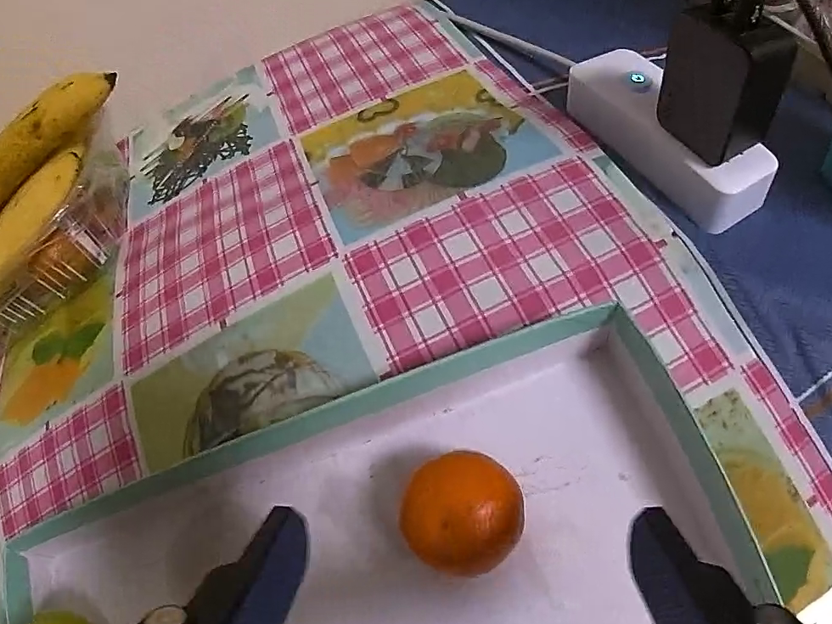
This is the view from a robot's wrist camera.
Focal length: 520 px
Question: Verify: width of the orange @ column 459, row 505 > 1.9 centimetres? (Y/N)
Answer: Y

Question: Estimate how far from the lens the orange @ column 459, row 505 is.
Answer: The camera is 15.0 centimetres from the orange @ column 459, row 505.

